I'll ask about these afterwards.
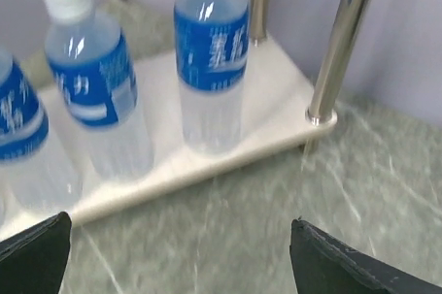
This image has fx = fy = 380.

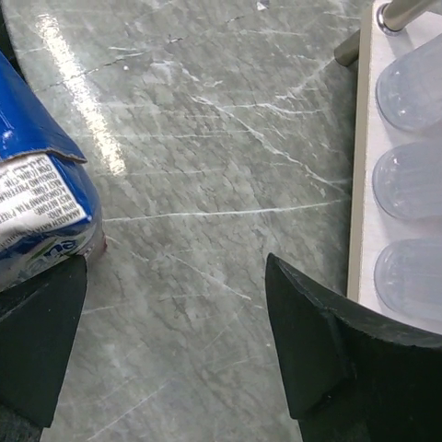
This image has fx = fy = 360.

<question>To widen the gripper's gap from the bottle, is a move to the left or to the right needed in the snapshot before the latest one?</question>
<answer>Right</answer>
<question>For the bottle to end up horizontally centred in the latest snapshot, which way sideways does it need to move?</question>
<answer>Left</answer>
